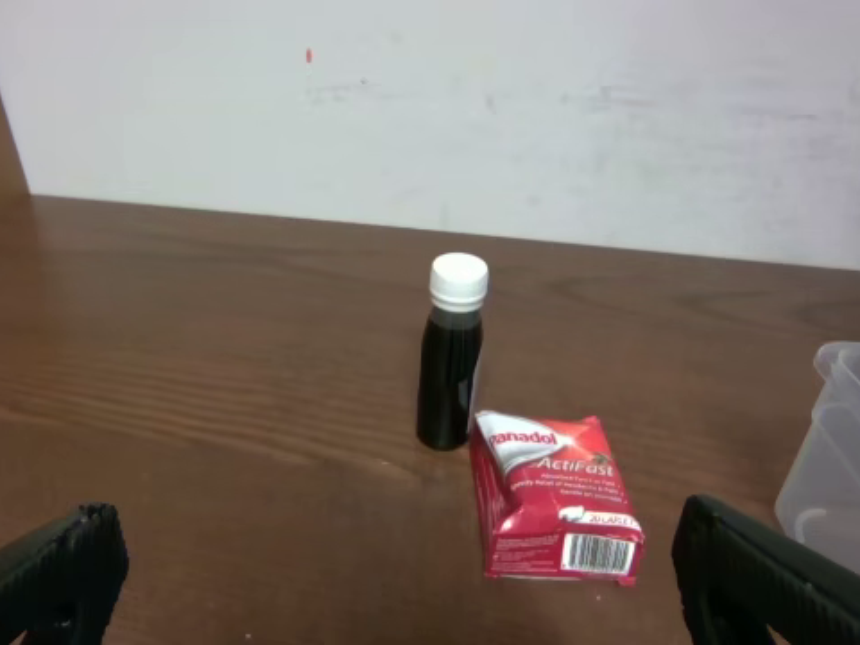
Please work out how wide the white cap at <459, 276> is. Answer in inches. Just about 1.1 inches.
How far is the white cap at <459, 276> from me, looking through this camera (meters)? 0.297 meters, roughly.
